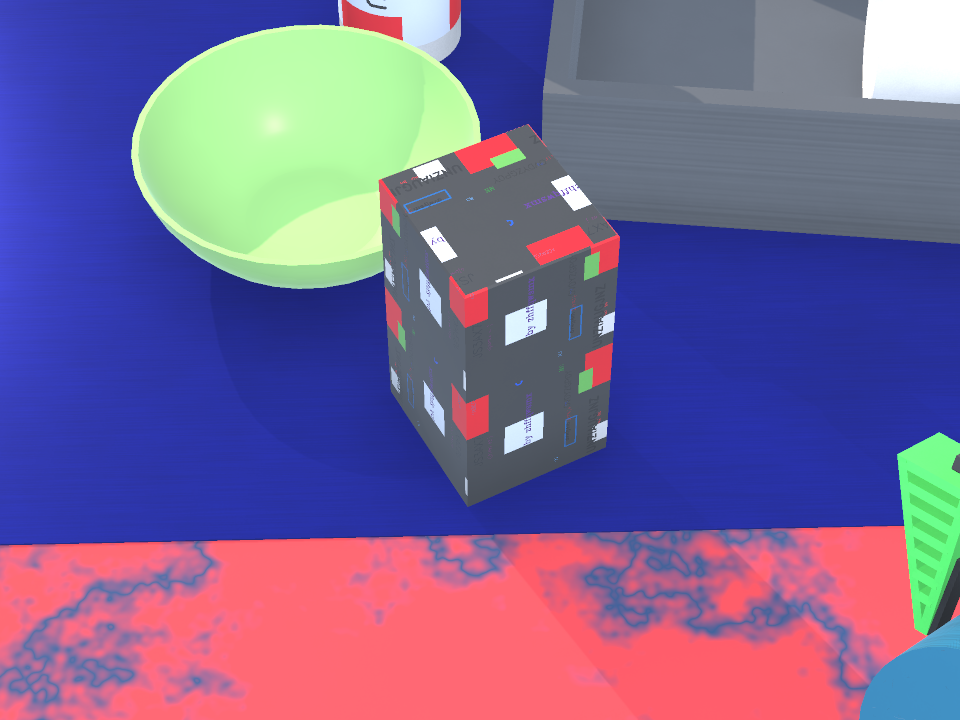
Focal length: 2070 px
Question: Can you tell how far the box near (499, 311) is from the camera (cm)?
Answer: 76.3 cm

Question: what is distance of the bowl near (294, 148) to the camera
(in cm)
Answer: 97.3 cm

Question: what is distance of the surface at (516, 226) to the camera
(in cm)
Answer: 77.1 cm

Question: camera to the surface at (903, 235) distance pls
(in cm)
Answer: 94.0 cm

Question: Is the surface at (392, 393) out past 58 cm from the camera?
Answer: yes

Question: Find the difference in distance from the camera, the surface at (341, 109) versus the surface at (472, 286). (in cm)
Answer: 22.2 cm

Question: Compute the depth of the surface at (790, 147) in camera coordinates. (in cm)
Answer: 90.6 cm

